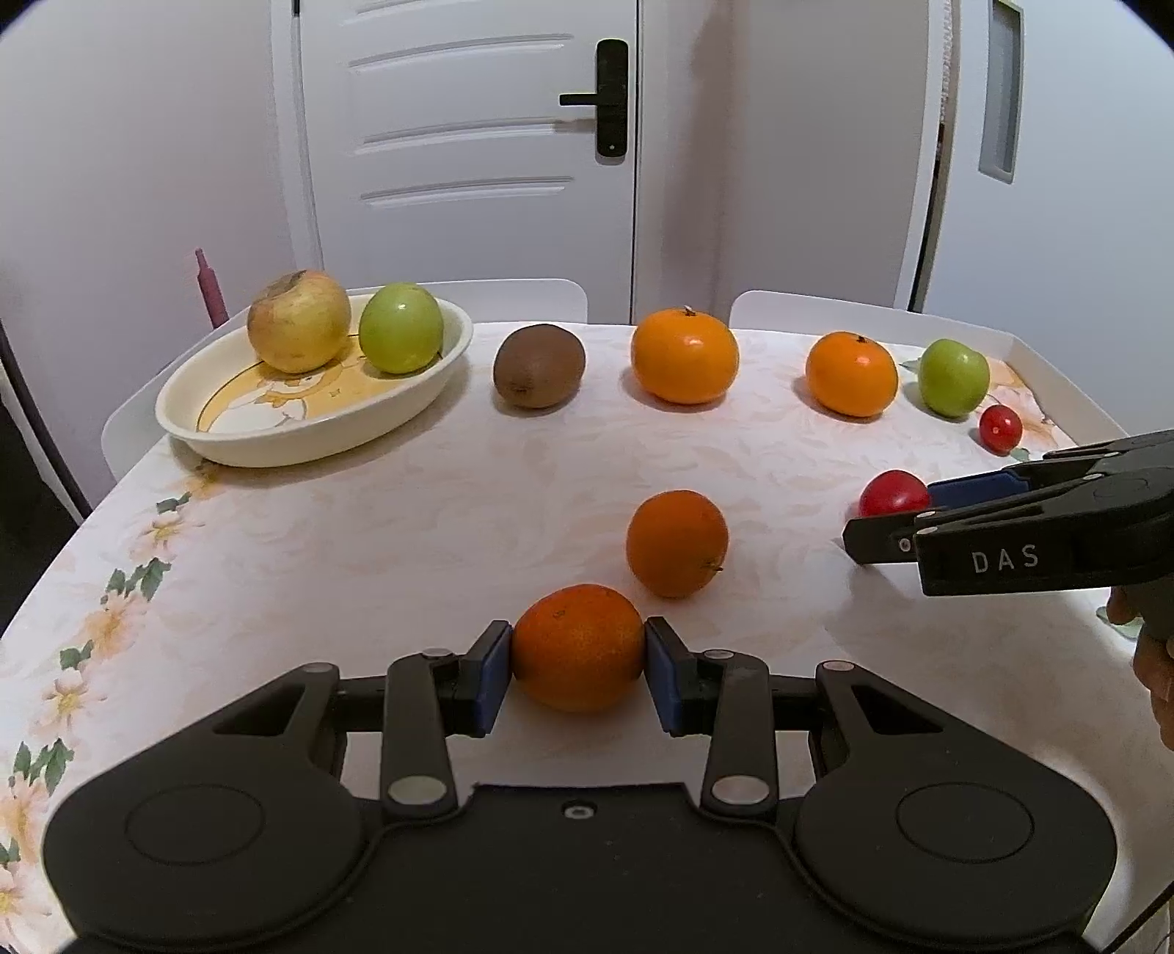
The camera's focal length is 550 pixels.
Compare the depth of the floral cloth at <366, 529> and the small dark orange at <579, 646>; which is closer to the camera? small dark orange
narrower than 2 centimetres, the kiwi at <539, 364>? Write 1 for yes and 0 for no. 0
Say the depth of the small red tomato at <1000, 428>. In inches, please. 10.6
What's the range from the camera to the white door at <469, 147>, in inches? 39.5
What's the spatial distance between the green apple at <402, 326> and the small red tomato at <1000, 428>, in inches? 14.8
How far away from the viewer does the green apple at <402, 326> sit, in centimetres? 29.8
